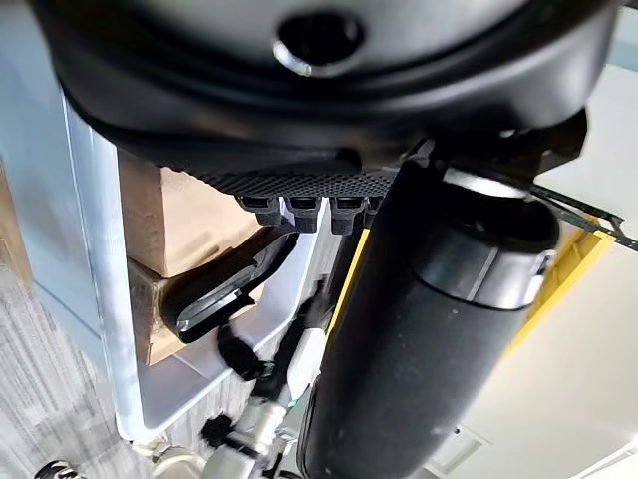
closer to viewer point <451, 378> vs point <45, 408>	point <451, 378>
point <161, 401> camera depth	47 cm
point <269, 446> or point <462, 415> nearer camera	point <462, 415>
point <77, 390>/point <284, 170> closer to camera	point <284, 170>
